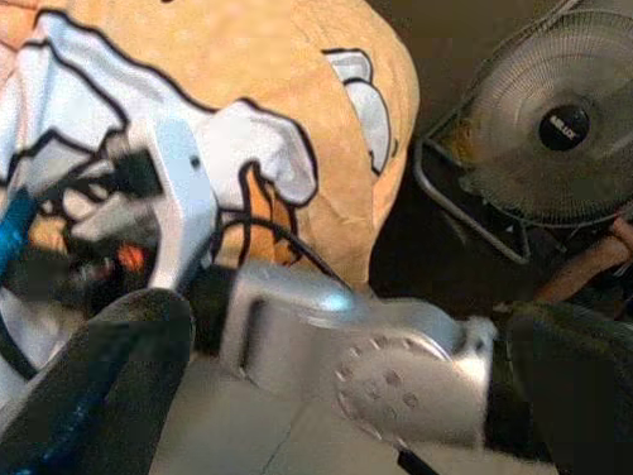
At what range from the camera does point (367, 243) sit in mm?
541

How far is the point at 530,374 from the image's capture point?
0.10m

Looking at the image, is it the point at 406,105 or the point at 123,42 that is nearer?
the point at 123,42

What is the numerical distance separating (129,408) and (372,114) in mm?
551

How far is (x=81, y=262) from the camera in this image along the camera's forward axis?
0.25m

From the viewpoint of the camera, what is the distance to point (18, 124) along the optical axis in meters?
0.30

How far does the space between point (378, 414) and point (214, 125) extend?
0.817 ft

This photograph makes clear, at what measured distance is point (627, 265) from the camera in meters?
0.98

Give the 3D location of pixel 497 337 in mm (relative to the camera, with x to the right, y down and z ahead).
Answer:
(80, 45, 232)

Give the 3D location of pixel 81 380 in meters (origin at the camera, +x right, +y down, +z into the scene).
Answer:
(-0.030, 0.019, 0.065)

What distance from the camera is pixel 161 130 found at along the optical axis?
0.750 ft

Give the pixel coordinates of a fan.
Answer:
[576, 116]

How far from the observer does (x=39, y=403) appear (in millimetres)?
62

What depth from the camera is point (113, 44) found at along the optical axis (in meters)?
0.36

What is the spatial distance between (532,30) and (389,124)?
51.5 centimetres

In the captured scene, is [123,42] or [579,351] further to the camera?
[123,42]

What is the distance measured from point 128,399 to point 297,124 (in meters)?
0.39

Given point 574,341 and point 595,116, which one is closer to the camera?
point 574,341
